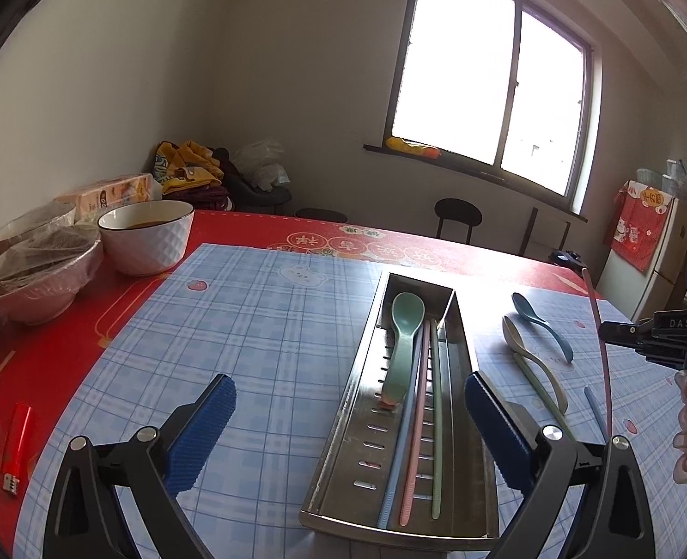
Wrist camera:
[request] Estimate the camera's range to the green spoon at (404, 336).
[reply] 24.5 cm
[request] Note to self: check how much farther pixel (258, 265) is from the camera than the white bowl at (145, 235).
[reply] 11.2 cm
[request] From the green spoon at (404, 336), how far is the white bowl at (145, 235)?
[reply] 30.6 cm
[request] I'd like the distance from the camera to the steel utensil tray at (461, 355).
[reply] 22.6 cm
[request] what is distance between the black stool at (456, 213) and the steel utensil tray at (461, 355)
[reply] 120.7 cm
